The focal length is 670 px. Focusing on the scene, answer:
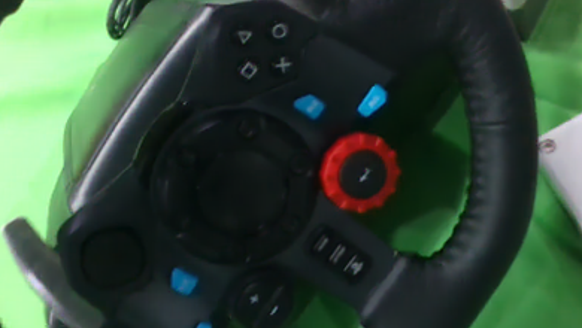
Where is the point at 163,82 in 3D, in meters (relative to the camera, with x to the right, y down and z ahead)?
(-0.062, -0.040, 0.334)

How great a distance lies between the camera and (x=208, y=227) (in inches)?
11.54

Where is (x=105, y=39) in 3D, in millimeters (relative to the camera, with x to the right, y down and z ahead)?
(-150, -100, 556)

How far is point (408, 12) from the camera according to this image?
27.8cm

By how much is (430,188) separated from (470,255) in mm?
112

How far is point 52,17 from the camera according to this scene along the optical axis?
1.912ft

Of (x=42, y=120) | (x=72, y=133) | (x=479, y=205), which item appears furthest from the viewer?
(x=42, y=120)

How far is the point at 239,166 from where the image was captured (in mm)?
292

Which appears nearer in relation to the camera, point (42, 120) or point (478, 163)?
point (478, 163)

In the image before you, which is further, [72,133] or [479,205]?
[72,133]

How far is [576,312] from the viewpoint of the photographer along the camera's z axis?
0.37 meters

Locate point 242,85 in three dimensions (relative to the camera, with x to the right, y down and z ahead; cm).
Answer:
(-2.1, -3.3, 28.8)

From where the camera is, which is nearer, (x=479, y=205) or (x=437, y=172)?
(x=479, y=205)

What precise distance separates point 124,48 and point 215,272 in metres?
0.19

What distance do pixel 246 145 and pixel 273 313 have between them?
80mm

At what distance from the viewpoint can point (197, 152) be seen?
0.938 ft

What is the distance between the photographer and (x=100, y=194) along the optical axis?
11.09 inches

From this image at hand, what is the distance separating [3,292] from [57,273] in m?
0.29

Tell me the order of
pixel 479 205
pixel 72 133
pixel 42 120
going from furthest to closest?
pixel 42 120 → pixel 72 133 → pixel 479 205

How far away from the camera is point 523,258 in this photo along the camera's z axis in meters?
0.39

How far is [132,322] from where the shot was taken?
29.2 cm
